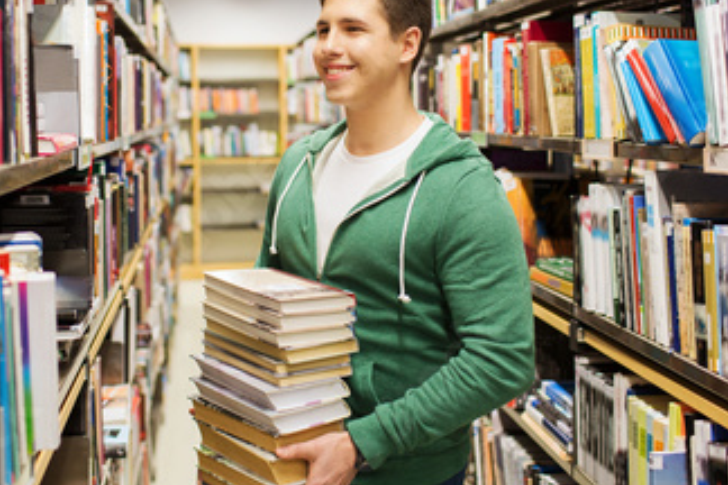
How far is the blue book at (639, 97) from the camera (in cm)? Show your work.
Opposite edges: (622, 46), (656, 144)
True span ≈ 23.2 cm
Span in pixels = √((656 - 622)² + (144 - 46)²) = 104 px
Focal length ≈ 760 px
Depth = focal length × true span / span in pixels = 760 × 23.2 / 104 = 169.5 cm
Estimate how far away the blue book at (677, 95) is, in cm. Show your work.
Opposite edges: (675, 39), (689, 144)
True span ≈ 22.0 cm
Span in pixels = √((689 - 675)² + (144 - 39)²) = 106 px
Depth = focal length × true span / span in pixels = 760 × 22.0 / 106 = 157.7 cm
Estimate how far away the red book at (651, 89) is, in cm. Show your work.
Opposite edges: (629, 47), (676, 143)
True span ≈ 23.3 cm
Span in pixels = √((676 - 629)² + (143 - 47)²) = 107 px
Depth = focal length × true span / span in pixels = 760 × 23.3 / 107 = 165.5 cm
